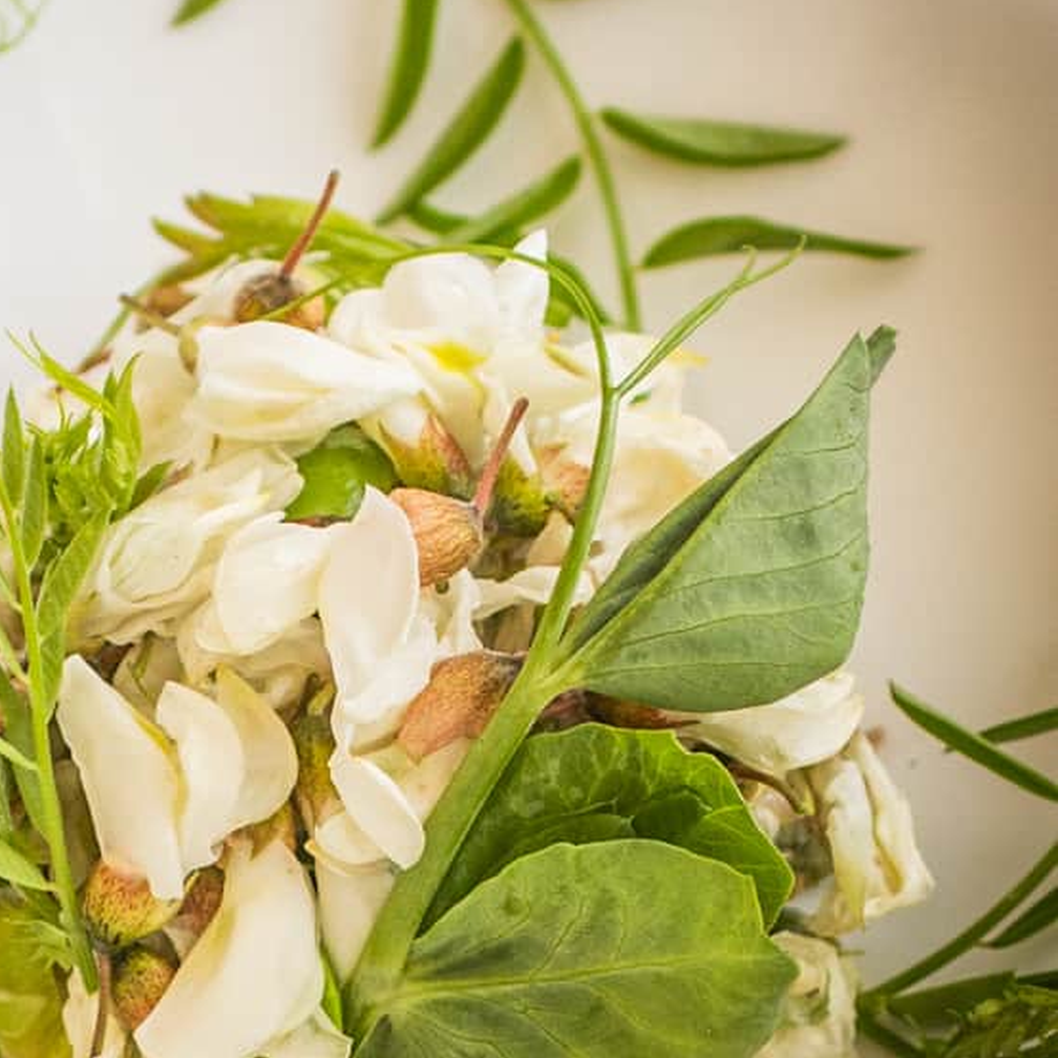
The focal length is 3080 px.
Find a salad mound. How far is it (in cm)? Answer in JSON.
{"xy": [361, 776], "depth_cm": 19.6}
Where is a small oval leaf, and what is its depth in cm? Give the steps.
Location: (759, 241)
Opposite edges: (652, 245), (917, 247)
Apparent size = sqrt((917 - 652)^2 + (247 - 245)^2) = 265 px
Physical size: about 2.2 cm
Depth = focal length * physical size / apparent size = 3080 * 2.2 / 265 = 25.6 cm
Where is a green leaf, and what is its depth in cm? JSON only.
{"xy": [573, 1007], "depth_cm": 19.5}
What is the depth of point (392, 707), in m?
0.199
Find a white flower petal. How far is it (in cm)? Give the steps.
Location: (123, 778)
Opposite edges: (73, 657), (172, 898)
Apparent size = sqrt((172 - 73)^2 + (898 - 657)^2) = 261 px
Physical size: about 1.7 cm
Depth = focal length * physical size / apparent size = 3080 * 1.7 / 261 = 20.1 cm
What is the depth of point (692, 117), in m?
0.266
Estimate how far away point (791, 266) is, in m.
0.261
